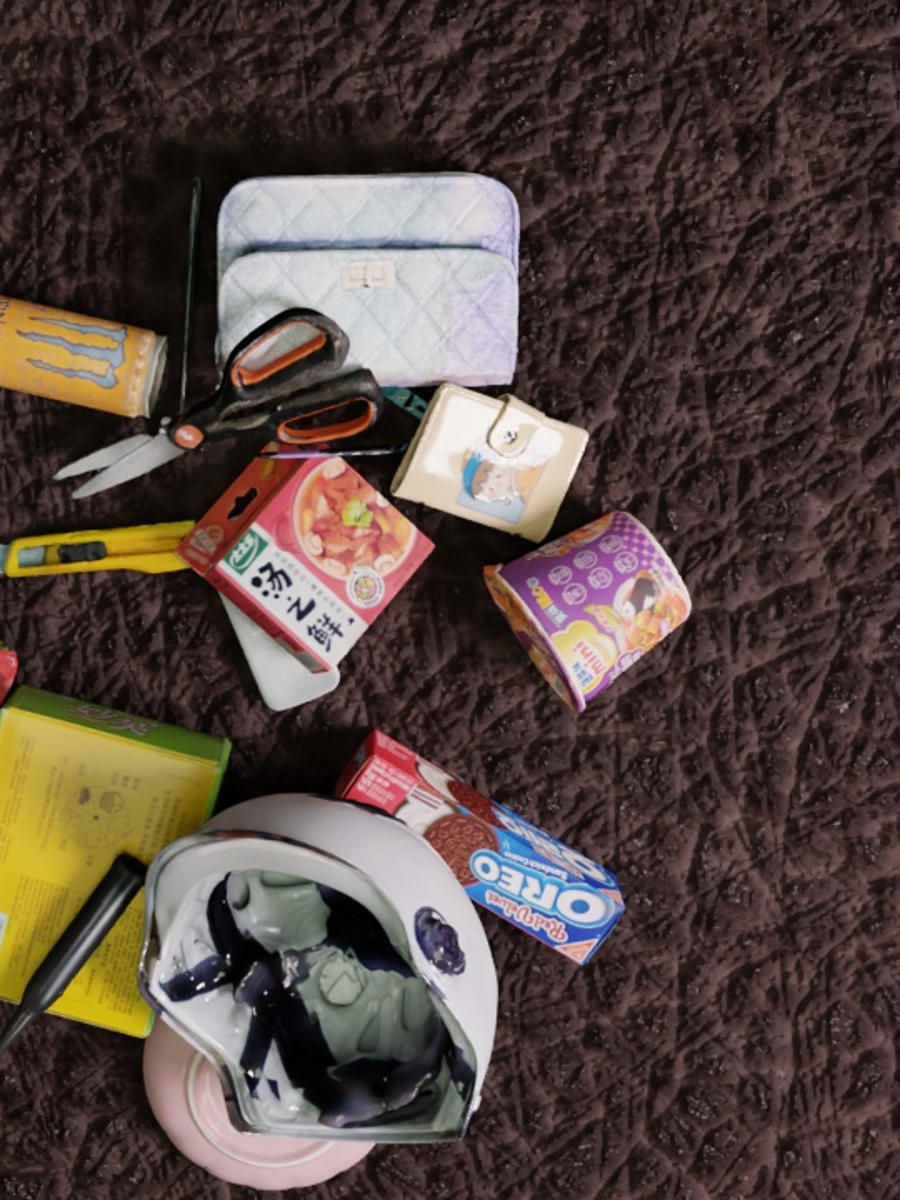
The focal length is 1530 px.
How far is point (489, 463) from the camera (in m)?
0.984
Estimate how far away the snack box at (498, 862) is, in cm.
105.4
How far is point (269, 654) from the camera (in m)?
1.034
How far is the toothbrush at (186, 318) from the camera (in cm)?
101.0
